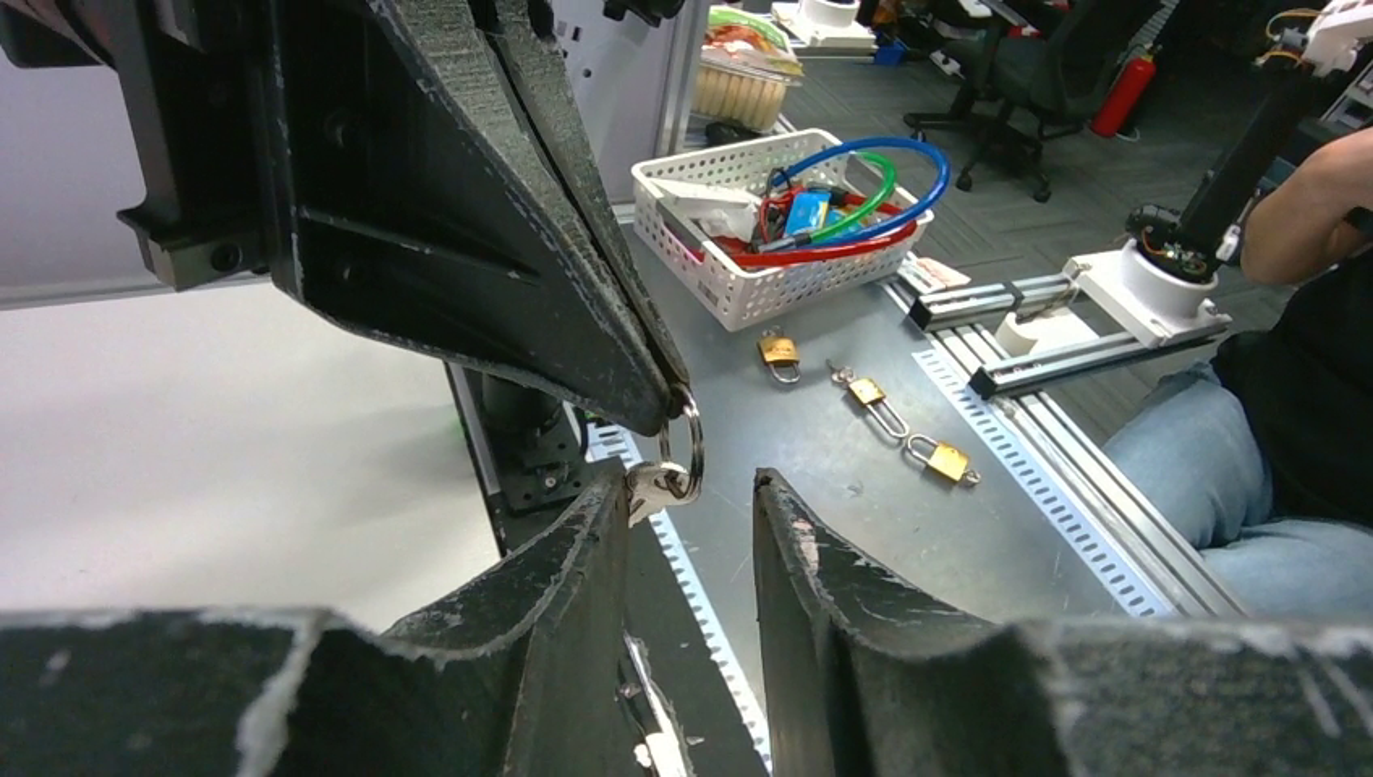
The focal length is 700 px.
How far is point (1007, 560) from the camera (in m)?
0.598
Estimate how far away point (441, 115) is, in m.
0.116
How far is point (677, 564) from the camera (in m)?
0.534
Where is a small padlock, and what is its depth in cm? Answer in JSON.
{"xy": [774, 347], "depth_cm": 71.2}
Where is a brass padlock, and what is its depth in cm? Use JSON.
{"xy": [946, 460], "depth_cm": 65.1}
